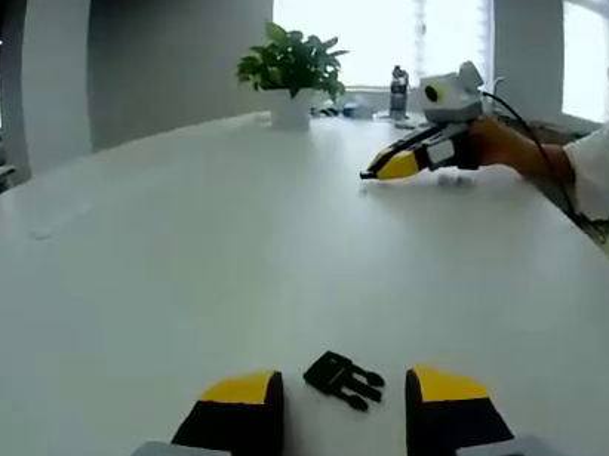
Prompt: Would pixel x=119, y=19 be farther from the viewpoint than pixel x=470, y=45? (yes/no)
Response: yes

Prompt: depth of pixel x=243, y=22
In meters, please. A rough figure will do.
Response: 2.2 m.

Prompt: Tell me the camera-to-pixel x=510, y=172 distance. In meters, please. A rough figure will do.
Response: Estimated at 0.5 m.

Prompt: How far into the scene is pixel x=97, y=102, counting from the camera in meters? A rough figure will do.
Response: The depth is 3.0 m.

